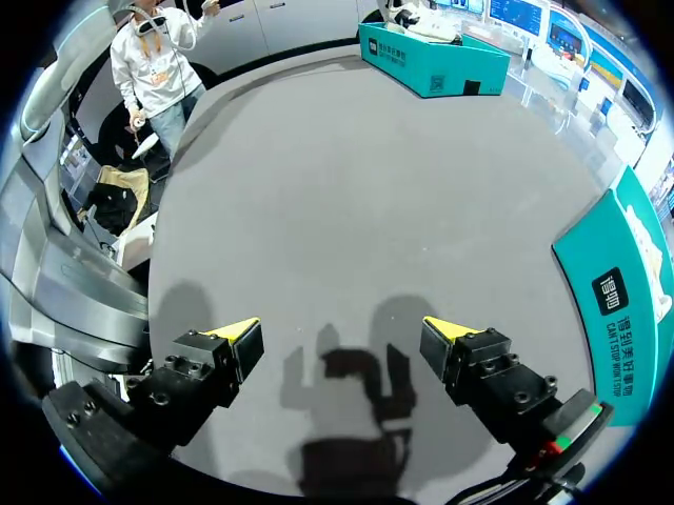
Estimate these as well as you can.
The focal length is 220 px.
pixel (520,234) depth estimate	9 inches
pixel (308,172) camera distance	13 inches
pixel (283,233) or pixel (467,258) in front	pixel (467,258)
Euclidean pixel (449,168)–pixel (308,172)	8 inches
pixel (520,234) to pixel (283,233) dist	13 inches
camera range to pixel (328,332)	9 inches
true distance pixel (328,332) to pixel (467,258)	7 inches
pixel (449,168) depth (from camera)	12 inches
